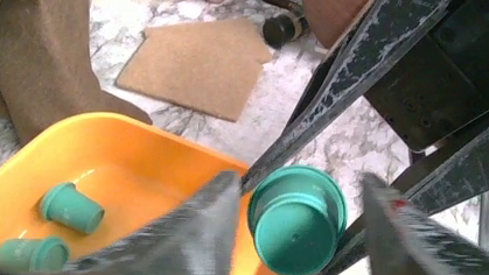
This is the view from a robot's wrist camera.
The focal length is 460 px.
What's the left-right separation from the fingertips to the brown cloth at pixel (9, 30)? left by 255 mm
